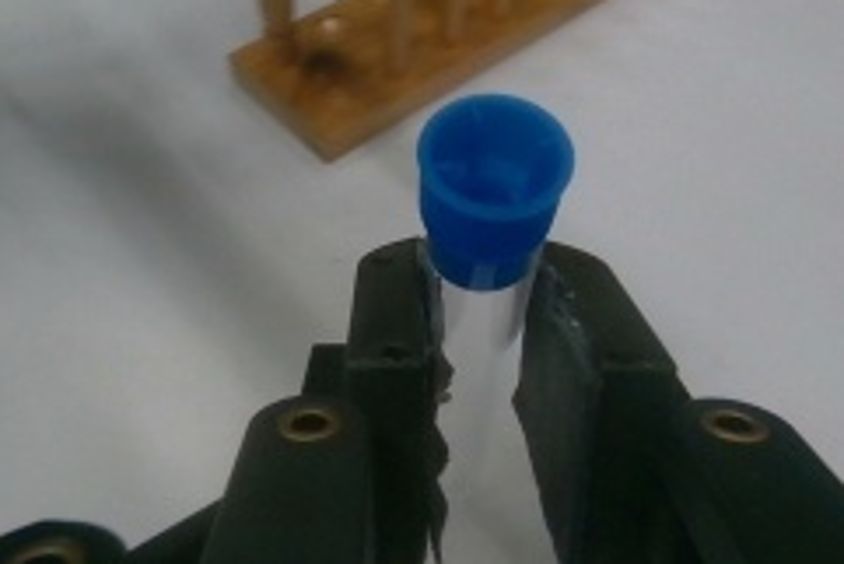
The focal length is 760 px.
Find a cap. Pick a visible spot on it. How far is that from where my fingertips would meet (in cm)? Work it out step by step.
Where the fingertips would meet: pixel (461, 310), depth ≈ 11.2 cm
Cap: pixel (492, 145), depth ≈ 7.9 cm
Forward = object depth - fingertip depth = 7.9 - 11.2 = -3.3 cm
Right of the fingertips ≈ 0.1 cm
Down from the fingertips ≈ -1.9 cm
Distance = √(forward² + right² + down²) = √((-3.3)² + 0.1² + (-1.9)²) = 3.8 cm
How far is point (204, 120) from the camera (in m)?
0.316
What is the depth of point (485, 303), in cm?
9.1
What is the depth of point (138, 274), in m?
0.268
